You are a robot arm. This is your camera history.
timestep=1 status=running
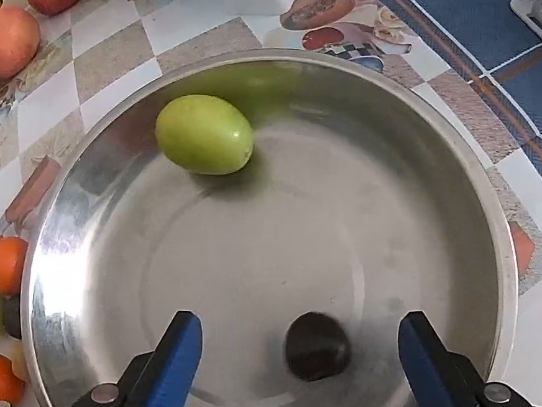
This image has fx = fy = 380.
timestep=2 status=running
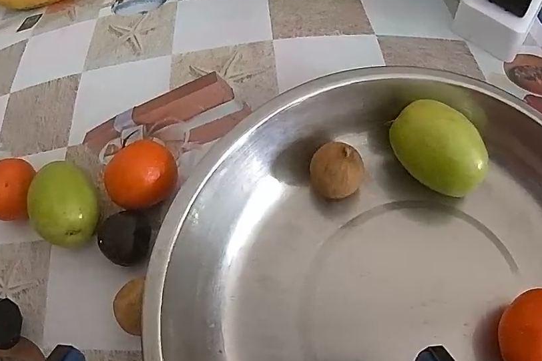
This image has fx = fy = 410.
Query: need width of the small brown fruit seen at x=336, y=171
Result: 2.6 cm.
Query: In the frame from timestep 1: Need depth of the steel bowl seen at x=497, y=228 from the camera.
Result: 13.4 cm.
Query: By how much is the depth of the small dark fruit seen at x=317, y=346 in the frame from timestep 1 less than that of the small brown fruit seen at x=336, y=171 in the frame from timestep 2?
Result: 3.6 cm.
